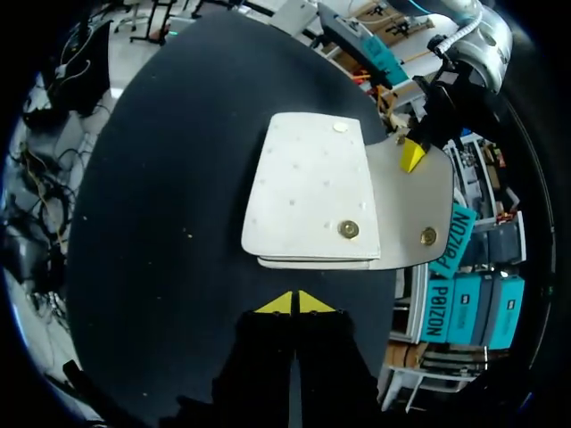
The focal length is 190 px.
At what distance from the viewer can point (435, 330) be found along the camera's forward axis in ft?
2.144

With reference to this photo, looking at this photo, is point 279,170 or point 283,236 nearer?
point 283,236

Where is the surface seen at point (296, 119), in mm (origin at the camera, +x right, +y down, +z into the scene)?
(1, -141, 236)

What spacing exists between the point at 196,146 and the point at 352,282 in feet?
1.181

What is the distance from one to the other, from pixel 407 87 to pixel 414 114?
526 millimetres

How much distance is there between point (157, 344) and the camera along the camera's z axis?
141 mm

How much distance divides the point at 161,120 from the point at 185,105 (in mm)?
43

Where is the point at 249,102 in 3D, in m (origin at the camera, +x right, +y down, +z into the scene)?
(-0.077, -0.201, 0.265)

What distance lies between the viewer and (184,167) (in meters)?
0.196

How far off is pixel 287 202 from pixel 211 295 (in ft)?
0.463

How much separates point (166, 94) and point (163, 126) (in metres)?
0.062

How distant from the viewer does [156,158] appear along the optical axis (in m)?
0.174

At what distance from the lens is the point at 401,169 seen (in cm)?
20.6

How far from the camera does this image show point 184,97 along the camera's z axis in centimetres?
19.6

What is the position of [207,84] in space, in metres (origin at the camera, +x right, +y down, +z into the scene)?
(-0.141, -0.221, 0.219)

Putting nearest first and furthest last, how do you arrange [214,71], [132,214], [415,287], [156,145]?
[132,214]
[156,145]
[214,71]
[415,287]

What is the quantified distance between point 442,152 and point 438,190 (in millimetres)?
48

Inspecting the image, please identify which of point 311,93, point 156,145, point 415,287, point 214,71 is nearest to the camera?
point 156,145

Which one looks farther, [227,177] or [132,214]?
[227,177]

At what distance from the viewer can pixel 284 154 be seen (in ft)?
0.686

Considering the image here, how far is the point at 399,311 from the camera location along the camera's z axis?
4.320ft

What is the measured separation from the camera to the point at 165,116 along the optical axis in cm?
18.0

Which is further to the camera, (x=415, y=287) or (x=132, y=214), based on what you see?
(x=415, y=287)
